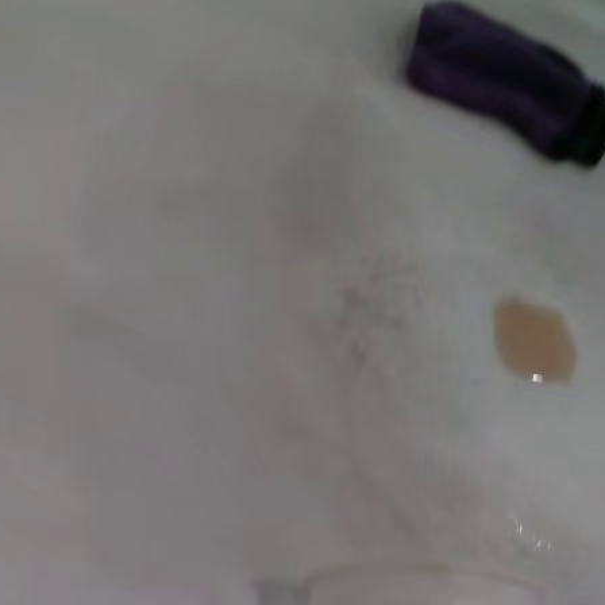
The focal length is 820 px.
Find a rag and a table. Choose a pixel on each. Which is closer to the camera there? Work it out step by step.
Rag: at (505, 83), depth ≈ 46.8 cm
Table: at (142, 295), depth ≈ 35.1 cm
Comparison: 35.1 < 46.8
Closer to the camera: table
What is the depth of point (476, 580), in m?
0.31
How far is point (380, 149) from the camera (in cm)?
44.1
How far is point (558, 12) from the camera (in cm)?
56.0
